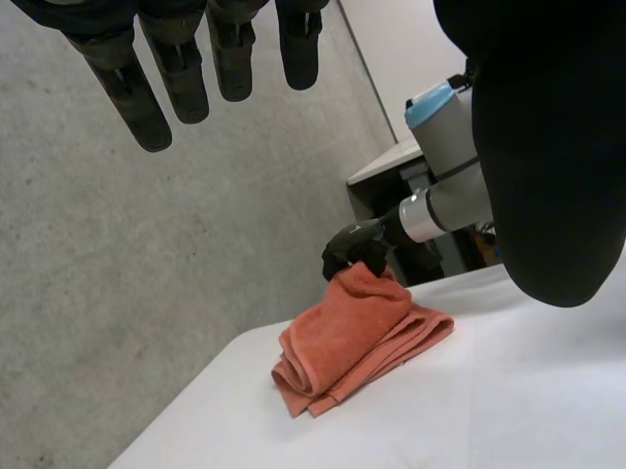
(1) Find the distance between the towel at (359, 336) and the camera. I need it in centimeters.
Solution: Maybe 51.6 centimeters.
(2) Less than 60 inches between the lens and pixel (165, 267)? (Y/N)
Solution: Y
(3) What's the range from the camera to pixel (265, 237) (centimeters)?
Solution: Roughly 113.1 centimeters.
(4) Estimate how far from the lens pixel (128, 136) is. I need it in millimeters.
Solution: Maybe 834 millimeters.
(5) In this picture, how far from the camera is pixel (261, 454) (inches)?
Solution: Roughly 18.1 inches from the viewpoint.
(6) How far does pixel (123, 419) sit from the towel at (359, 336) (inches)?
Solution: It comes to 16.8 inches.
